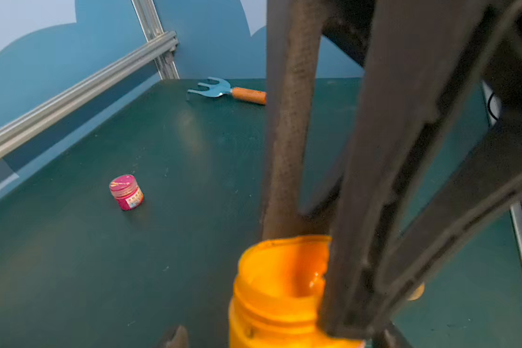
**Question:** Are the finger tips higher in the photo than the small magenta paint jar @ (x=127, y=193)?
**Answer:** No.

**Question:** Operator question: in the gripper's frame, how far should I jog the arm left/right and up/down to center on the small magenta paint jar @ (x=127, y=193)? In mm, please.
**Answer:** Left: 195 mm / down: 150 mm.

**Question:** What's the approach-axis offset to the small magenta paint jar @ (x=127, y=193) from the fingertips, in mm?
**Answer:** About 282 mm.

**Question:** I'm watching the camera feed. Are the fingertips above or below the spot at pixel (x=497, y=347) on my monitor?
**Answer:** Above.

